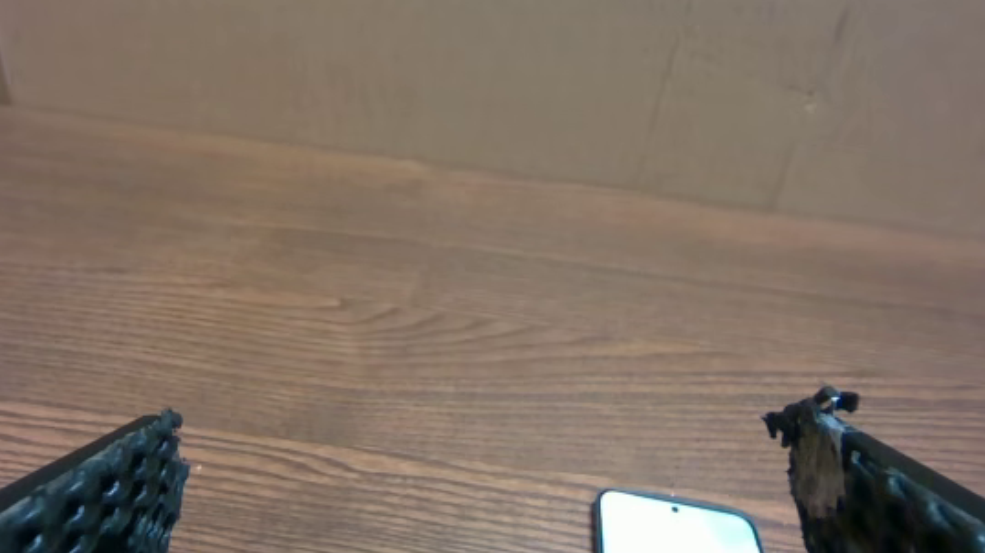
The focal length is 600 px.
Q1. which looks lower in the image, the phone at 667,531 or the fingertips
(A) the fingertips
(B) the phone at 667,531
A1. (B)

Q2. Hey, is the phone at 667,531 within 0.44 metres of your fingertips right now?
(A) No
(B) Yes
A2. (B)

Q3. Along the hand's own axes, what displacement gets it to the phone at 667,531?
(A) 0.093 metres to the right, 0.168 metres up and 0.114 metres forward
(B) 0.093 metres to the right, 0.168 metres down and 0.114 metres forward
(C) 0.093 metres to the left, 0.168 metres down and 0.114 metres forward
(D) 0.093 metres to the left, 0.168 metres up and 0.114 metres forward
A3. (B)

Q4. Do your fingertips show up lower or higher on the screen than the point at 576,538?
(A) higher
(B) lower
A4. (A)

